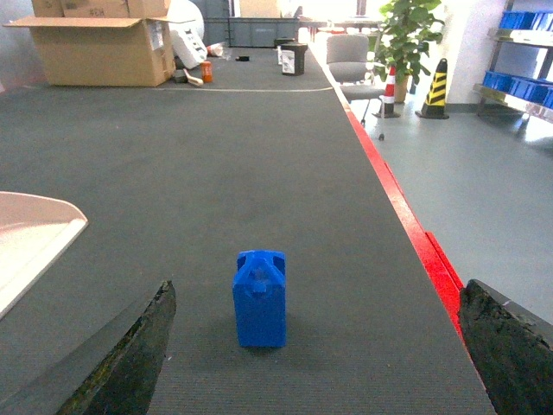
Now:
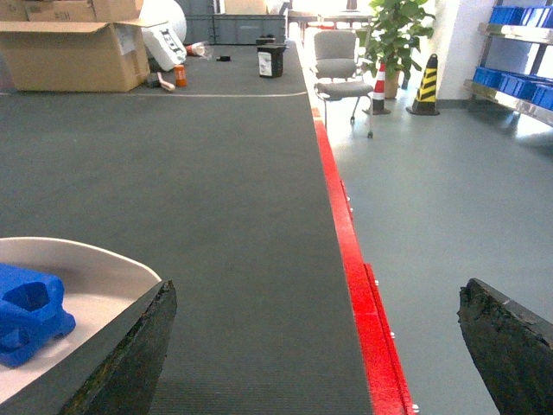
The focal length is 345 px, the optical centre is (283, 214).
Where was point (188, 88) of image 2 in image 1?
[215, 84]
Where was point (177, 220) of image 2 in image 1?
[235, 194]
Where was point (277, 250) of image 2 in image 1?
[339, 219]
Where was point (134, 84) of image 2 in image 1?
[162, 79]
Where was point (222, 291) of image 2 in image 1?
[296, 253]
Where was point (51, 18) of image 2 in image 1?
[86, 14]
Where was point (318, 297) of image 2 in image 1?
[389, 258]
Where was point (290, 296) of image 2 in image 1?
[363, 257]
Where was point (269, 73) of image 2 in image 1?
[292, 70]
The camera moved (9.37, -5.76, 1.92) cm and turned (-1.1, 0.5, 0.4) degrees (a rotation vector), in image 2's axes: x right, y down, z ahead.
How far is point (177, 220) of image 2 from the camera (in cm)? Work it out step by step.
Same point in image 1: (235, 194)
Lens distortion: small
Corrected for the turn = (235, 194) rotated by (1.1, -0.5, -0.4) degrees = (232, 188)
Parallax in x = 232 − 177 = 55 px
Pixels from centre = 232 − 283 = -51 px
Depth = (focal length × move right − pixels from centre × move ahead) ÷ parallax = (345 × 9.37 − (-51) × 1.92) ÷ 55 = (3232.65 − (-97.92)) ÷ 55 = 3330.57 ÷ 55 = 60.6 cm
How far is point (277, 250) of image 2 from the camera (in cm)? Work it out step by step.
Same point in image 1: (339, 219)
Lens distortion: small
Corrected for the turn = (339, 219) rotated by (1.1, -0.5, -0.4) degrees = (336, 212)
Parallax in x = 336 − 277 = 59 px
Pixels from centre = 336 − 283 = 53 px
Depth = (focal length × move right − pixels from centre × move ahead) ÷ parallax = (345 × 9.37 − 53 × 1.92) ÷ 59 = (3232.65 − 101.76) ÷ 59 = 3130.89 ÷ 59 = 53.1 cm
